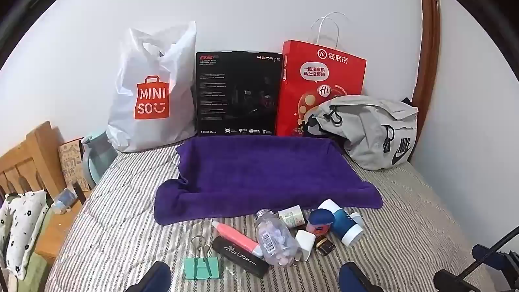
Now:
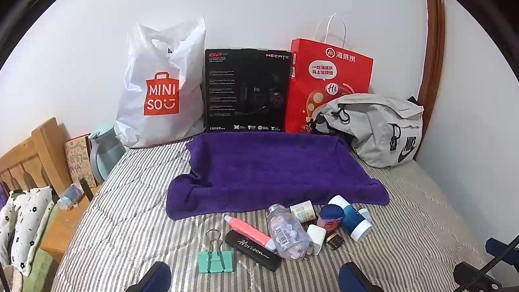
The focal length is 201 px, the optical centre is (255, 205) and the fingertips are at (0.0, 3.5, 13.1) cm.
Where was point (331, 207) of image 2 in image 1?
[321, 212]
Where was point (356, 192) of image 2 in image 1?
[348, 196]
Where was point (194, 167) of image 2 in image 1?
[183, 172]
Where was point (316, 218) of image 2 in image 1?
[305, 223]
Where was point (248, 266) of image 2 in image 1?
[235, 273]
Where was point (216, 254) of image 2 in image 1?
[202, 261]
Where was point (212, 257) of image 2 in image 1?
[199, 263]
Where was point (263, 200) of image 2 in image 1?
[251, 205]
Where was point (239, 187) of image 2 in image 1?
[228, 192]
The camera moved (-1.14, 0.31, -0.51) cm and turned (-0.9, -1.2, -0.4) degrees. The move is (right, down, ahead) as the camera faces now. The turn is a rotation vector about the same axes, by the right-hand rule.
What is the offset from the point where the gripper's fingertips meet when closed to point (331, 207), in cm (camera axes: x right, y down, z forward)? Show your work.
In image 1: (321, 212)
Lens distortion: small
Corrected for the turn = (321, 212) rotated by (0.9, 1.2, 0.4) degrees = (326, 209)
Parallax in x = 326 - 331 = -5 px, too small to triangulate
Depth by eye ≈ 26.5 cm
Right of the camera ≈ 10.6 cm
Down from the camera ≈ 0.3 cm
Offset = (right, down, depth) - fingertips = (10.6, 0.3, 26.5) - (0.0, 3.5, 13.1) = (10.6, -3.2, 13.4) cm
Between the fingers? no
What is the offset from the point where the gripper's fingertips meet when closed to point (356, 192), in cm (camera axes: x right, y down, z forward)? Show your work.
In image 1: (348, 196)
Lens distortion: small
Corrected for the turn = (348, 196) rotated by (0.9, 1.2, 0.4) degrees = (353, 193)
Parallax in x = 353 - 356 = -3 px, too small to triangulate
Depth by eye ≈ 31.8 cm
Right of the camera ≈ 17.6 cm
Down from the camera ≈ -2.3 cm
Offset = (right, down, depth) - fingertips = (17.6, -2.3, 31.8) - (0.0, 3.5, 13.1) = (17.6, -5.8, 18.7) cm
Between the fingers? no
